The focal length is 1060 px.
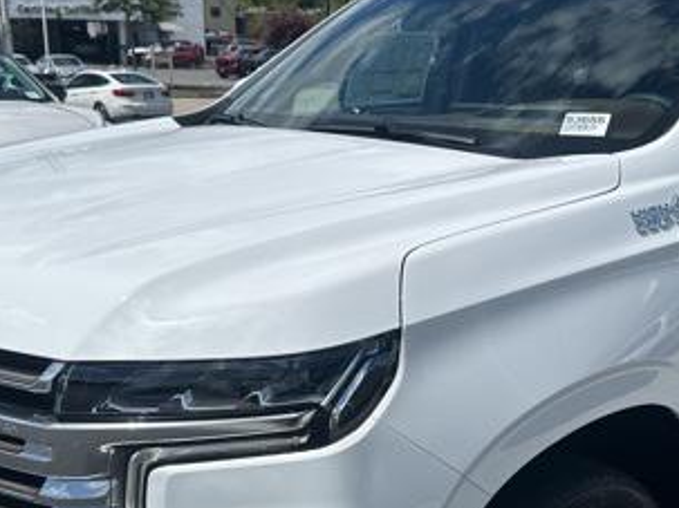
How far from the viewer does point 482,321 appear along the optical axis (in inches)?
71.6

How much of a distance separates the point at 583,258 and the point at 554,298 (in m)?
0.13

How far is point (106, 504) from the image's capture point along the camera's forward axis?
1.65 metres

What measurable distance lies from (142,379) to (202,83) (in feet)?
166

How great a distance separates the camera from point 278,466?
5.17 feet

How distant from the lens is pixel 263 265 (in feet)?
5.76

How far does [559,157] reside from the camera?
2.40m

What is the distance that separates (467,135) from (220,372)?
130 centimetres

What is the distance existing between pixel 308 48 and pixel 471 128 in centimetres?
115

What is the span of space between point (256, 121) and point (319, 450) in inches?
74.4

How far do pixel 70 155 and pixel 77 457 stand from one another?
143 centimetres

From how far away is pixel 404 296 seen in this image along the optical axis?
1728 millimetres

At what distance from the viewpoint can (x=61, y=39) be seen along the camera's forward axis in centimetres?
7623

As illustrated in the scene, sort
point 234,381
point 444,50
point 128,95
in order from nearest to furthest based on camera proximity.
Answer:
point 234,381 < point 444,50 < point 128,95

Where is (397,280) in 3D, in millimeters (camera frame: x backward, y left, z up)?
(-1737, -96, -45)

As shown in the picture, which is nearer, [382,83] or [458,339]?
[458,339]

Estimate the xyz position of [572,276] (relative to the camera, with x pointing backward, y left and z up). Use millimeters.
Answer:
(-2004, -446, -43)

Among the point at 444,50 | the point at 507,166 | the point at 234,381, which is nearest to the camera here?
the point at 234,381

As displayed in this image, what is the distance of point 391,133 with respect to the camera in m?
2.85

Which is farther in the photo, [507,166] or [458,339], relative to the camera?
[507,166]

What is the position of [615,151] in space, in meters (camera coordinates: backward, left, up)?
(-2.42, -0.63, 0.24)

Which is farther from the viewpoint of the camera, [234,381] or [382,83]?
[382,83]

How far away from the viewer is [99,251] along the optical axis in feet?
6.12
